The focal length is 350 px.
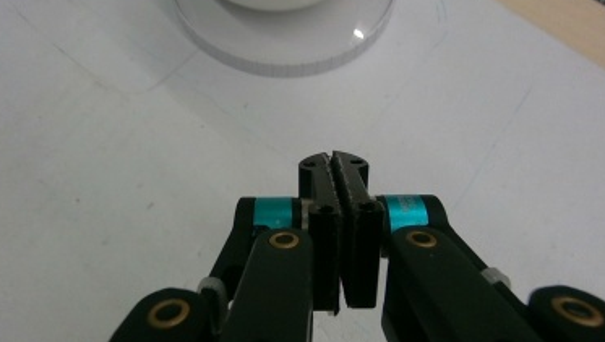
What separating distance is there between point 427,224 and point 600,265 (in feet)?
0.701

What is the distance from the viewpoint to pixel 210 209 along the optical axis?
0.216 metres

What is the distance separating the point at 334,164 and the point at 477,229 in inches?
5.79

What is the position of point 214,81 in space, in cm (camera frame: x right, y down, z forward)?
(-6.0, -6.1, 24.0)

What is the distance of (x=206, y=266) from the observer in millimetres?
206

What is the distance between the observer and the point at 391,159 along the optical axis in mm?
233

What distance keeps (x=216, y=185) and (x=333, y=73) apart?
0.112 m

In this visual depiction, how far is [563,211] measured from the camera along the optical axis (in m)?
0.231

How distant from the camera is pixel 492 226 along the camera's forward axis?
225mm

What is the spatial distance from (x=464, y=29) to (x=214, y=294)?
0.276 m

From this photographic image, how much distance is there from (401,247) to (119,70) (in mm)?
237

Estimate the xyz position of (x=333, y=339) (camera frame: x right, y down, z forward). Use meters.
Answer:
(0.017, 0.095, 0.199)

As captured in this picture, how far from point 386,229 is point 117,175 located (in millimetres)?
191

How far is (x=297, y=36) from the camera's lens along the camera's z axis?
0.237 meters

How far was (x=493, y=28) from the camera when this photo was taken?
0.269m

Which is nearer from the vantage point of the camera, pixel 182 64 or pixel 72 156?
pixel 72 156

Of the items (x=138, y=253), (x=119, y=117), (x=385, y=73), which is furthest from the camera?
(x=385, y=73)

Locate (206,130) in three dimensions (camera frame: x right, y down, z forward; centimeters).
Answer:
(-6.3, -2.7, 23.0)

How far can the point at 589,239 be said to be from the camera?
0.744ft

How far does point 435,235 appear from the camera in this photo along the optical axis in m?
0.073

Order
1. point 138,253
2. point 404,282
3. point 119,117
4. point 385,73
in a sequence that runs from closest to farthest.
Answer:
1. point 404,282
2. point 138,253
3. point 119,117
4. point 385,73

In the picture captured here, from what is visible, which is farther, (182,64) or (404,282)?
(182,64)

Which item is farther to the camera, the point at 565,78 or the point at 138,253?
the point at 565,78
